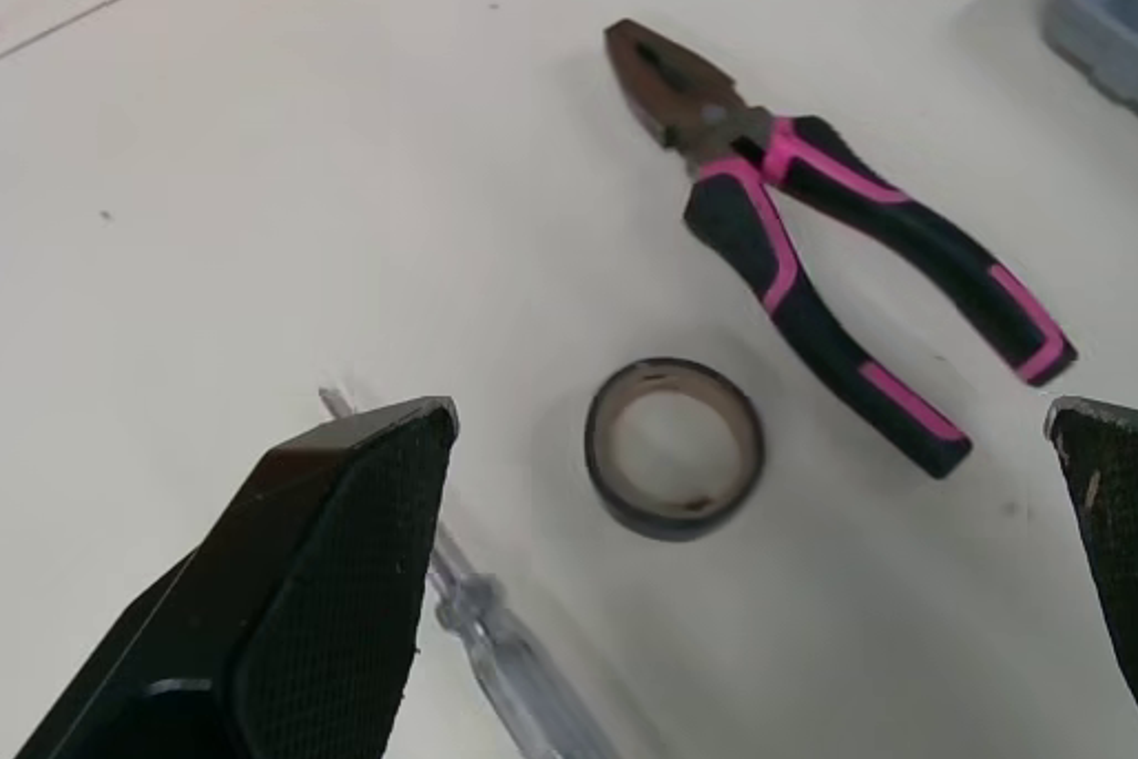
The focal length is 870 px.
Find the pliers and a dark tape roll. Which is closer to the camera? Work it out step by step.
Pliers: at (740, 149), depth ≈ 23.2 cm
Dark tape roll: at (665, 521), depth ≈ 19.9 cm
Comparison: 19.9 < 23.2
Answer: dark tape roll
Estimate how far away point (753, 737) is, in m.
0.18
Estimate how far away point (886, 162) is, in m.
0.25
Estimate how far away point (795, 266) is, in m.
0.21
